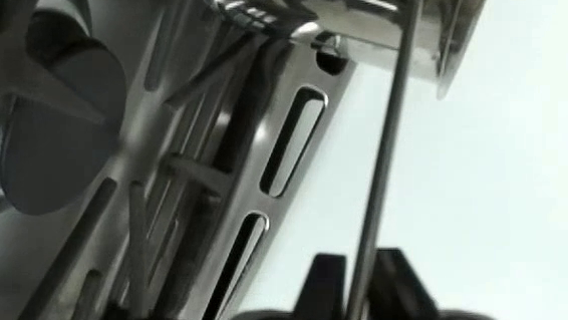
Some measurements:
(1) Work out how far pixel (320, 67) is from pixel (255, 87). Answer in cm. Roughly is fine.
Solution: 5 cm.
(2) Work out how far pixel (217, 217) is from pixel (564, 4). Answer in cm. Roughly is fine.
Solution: 29 cm.
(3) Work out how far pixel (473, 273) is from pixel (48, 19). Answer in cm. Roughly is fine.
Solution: 34 cm.
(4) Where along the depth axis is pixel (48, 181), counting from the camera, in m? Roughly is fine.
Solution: 0.32 m.
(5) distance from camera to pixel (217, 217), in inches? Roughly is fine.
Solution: 18 in.
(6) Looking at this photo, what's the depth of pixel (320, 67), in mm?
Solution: 485 mm.
